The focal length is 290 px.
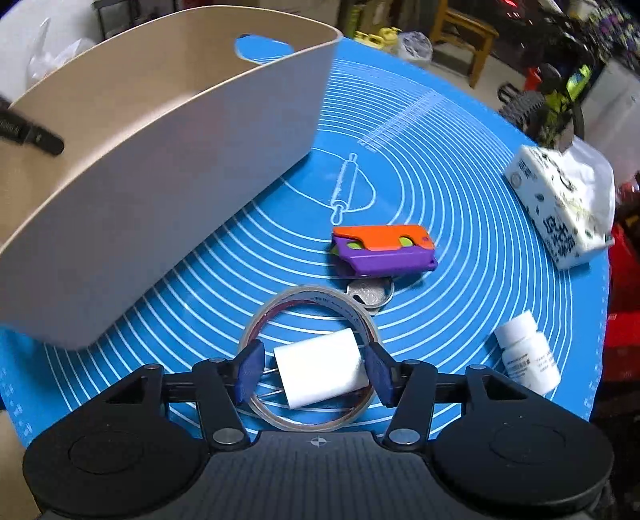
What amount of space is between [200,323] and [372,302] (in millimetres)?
116

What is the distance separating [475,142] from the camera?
0.315m

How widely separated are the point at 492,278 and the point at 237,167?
0.219 m

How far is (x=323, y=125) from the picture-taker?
28.7 cm

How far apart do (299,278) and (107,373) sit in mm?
152

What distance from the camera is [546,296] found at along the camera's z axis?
22.6cm

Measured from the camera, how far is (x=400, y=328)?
19.9 centimetres

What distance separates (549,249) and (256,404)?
0.313m

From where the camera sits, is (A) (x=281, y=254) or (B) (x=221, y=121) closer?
(B) (x=221, y=121)

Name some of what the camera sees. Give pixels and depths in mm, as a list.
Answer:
- silver disc [369, 294]: 201 mm
- white charger plug [320, 372]: 158 mm
- tissue pack [564, 204]: 215 mm
- bin [159, 180]: 124 mm
- white pill bottle [527, 353]: 165 mm
- blue mat [459, 159]: 291 mm

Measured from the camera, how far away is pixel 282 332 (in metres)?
0.189

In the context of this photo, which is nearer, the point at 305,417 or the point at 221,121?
the point at 221,121

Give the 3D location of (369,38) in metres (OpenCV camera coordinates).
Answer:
(0.242, -1.140, 1.045)

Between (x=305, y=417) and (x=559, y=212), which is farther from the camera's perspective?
(x=559, y=212)

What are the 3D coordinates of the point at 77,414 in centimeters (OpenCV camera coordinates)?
(-6.1, 3.4, 5.1)

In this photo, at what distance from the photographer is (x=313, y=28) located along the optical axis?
0.174m

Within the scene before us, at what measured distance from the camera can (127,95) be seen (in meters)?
0.219

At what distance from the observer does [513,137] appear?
345mm
